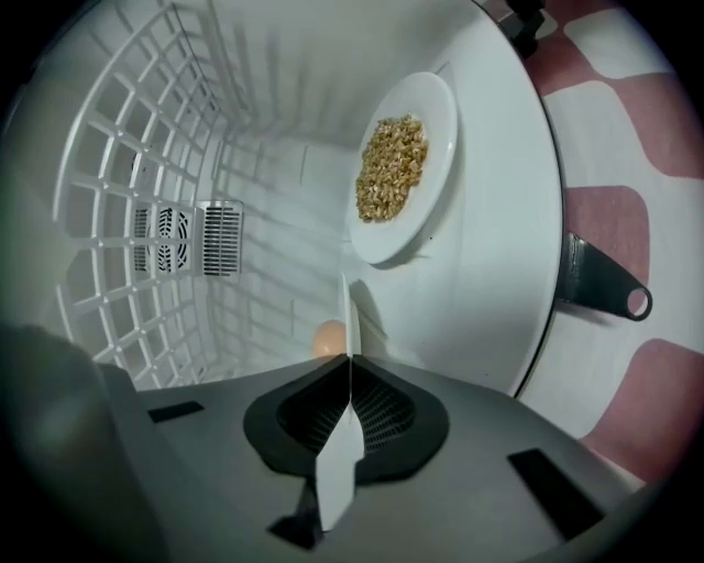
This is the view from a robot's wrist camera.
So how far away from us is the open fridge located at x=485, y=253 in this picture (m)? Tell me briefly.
Roughly 0.058m.
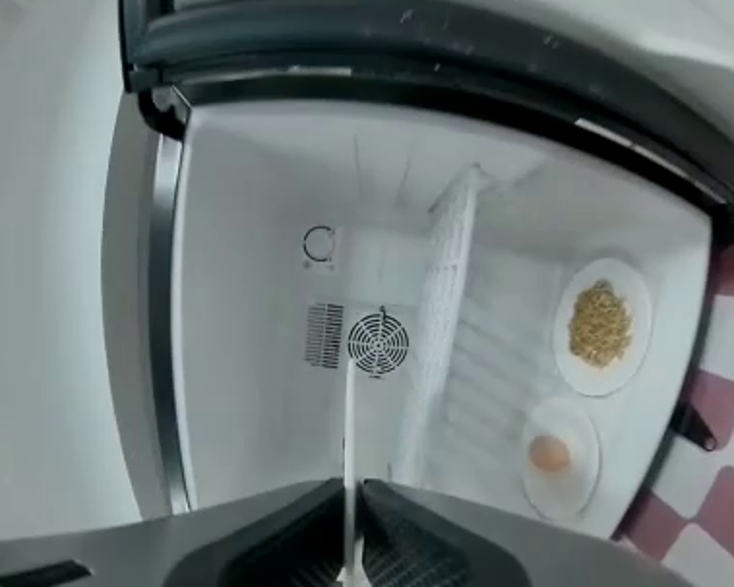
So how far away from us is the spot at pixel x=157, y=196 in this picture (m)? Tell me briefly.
Roughly 0.175m.
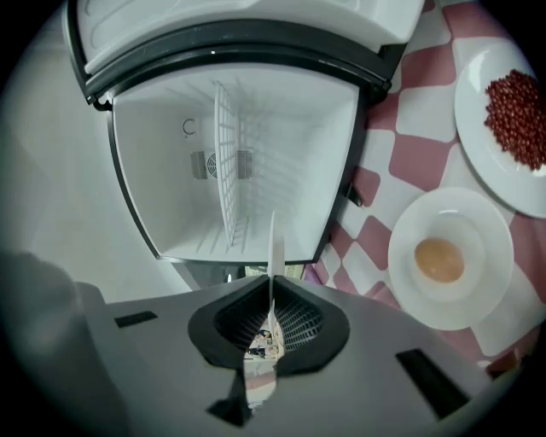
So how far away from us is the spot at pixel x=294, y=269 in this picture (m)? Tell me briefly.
Roughly 0.494m.
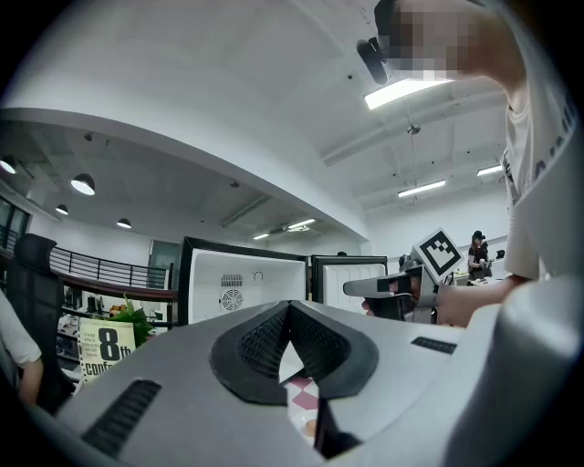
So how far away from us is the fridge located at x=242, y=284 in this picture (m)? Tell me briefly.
Roughly 0.523m.
